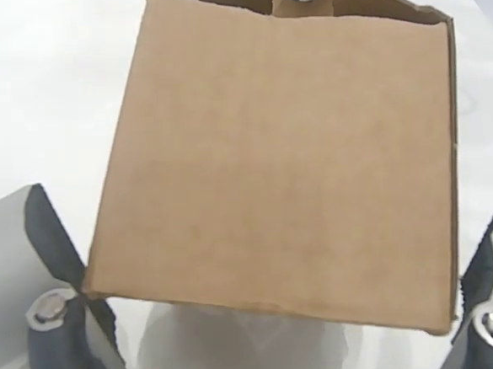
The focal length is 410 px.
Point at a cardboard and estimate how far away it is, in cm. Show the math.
Location: (283, 163)
Opposite edges: (122, 107), (455, 144)
Apparent size = √((455 − 122)² + (144 − 107)²) = 335 px
Physical size ≈ 8.2 cm
Distance = focal length × physical size ÷ apparent size = 410 × 8.2 ÷ 335 = 10.0 cm
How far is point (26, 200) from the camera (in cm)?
9.3
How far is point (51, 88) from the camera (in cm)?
22.6
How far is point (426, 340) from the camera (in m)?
0.174
